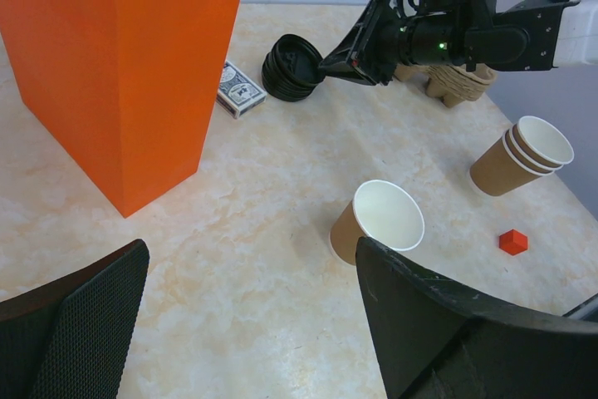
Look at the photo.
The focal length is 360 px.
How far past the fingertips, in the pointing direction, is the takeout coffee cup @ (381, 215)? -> 189 mm.
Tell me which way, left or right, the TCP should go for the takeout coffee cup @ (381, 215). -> Right.
